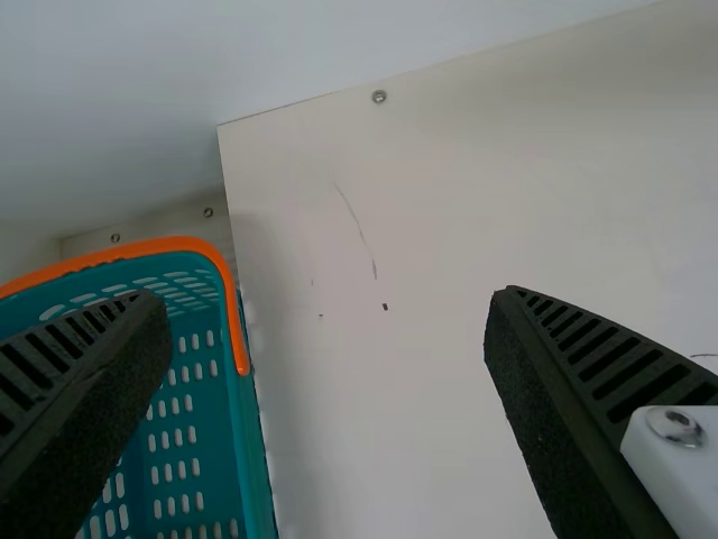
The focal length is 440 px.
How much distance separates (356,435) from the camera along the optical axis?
0.36m

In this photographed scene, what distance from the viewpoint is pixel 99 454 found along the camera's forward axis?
8.3cm

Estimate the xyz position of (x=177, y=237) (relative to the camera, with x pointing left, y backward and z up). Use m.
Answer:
(0.160, -0.384, 0.022)

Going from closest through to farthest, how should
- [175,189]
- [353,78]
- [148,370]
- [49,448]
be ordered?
[49,448] → [148,370] → [353,78] → [175,189]

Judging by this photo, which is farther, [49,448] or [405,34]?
[405,34]

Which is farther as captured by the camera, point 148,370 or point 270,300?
point 270,300

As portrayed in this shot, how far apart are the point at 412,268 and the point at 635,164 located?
0.22 meters

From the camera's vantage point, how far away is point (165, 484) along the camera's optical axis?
516 mm

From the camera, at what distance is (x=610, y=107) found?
0.40 metres

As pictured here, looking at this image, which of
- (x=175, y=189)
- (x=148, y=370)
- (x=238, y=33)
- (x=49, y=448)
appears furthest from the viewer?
(x=175, y=189)

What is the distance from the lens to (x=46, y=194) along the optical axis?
50.0 cm

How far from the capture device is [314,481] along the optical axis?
362 mm

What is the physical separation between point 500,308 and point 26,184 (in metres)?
0.55

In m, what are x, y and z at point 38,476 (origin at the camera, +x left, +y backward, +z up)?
(0.049, -0.066, -0.033)

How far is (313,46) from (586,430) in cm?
38.2

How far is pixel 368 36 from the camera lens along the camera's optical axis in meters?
0.38

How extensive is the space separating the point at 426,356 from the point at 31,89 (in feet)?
1.30

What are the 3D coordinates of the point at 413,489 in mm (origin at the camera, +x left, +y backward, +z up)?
(-44, -349, -182)

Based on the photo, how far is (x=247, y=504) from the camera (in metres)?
0.31

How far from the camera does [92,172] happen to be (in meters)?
0.48

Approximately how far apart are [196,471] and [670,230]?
550 mm

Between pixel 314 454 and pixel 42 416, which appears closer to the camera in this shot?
pixel 42 416

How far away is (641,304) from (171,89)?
0.44 meters
